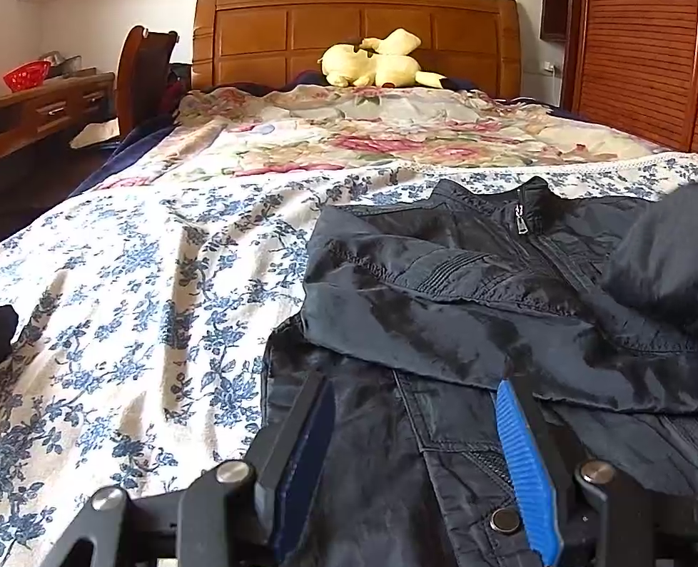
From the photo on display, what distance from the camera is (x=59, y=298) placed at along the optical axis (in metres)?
0.384

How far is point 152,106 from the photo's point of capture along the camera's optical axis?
4.103ft

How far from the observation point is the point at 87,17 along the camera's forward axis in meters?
1.507

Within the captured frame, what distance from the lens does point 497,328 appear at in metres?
0.303

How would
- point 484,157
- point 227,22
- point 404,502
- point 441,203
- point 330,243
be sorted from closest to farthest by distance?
point 404,502, point 330,243, point 441,203, point 484,157, point 227,22

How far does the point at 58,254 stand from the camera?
18.69 inches

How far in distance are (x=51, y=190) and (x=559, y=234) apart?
4.032 feet

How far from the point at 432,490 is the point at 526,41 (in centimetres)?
217.6

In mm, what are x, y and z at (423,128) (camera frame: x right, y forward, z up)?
(208, 1206, 453)

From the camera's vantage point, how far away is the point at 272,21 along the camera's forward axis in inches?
62.62

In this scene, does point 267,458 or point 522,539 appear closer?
point 267,458

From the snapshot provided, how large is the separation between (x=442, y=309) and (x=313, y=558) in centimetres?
21.9

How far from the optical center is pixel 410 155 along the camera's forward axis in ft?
2.921

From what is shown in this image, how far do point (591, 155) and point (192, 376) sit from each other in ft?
3.088

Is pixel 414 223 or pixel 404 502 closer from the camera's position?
pixel 404 502

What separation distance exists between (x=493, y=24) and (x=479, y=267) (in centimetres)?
182.4

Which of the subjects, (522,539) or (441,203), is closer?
(522,539)

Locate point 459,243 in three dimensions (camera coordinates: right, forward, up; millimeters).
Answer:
(117, 458, 43)

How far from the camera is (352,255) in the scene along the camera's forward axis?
0.397 metres

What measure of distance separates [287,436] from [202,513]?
2.9cm

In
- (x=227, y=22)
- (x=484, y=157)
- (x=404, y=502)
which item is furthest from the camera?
(x=227, y=22)

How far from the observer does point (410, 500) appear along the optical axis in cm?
18.7

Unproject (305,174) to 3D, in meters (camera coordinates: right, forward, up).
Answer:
(-0.076, 0.713, 0.180)
